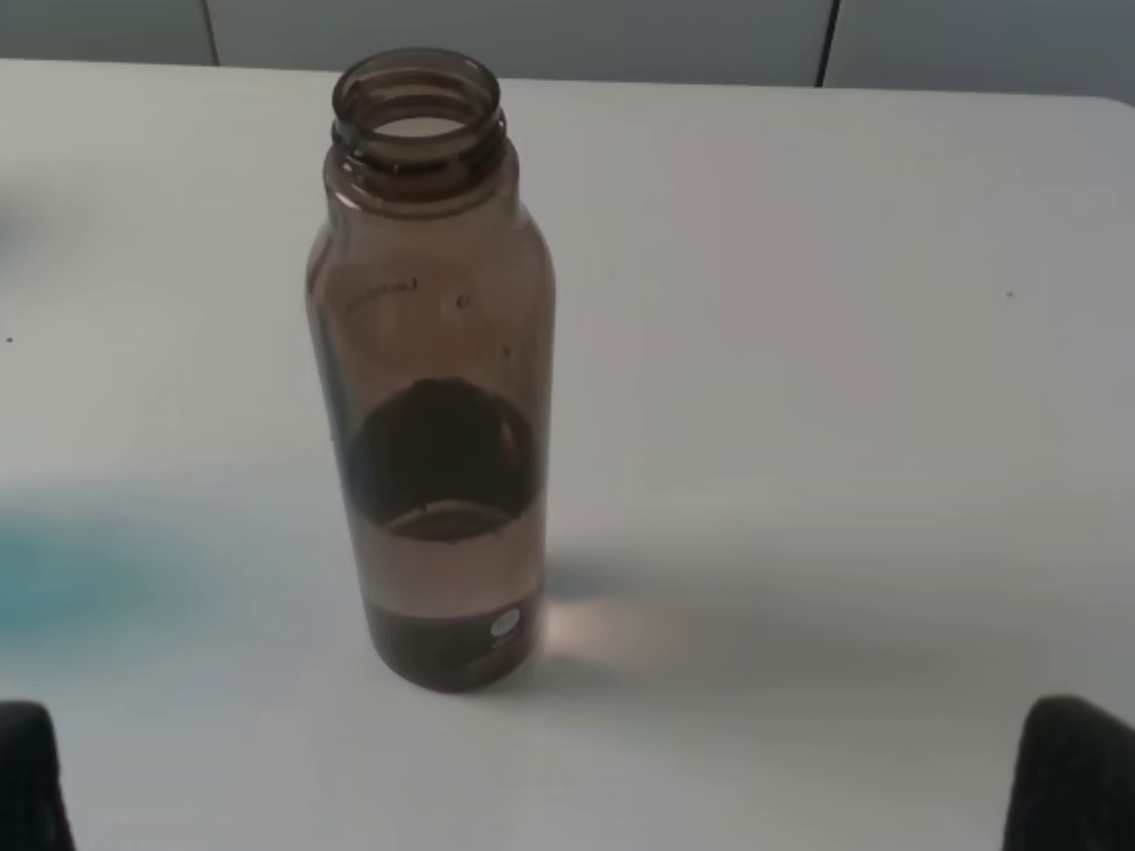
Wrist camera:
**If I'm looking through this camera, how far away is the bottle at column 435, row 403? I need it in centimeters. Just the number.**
31

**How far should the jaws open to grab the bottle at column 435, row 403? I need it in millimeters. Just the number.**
60

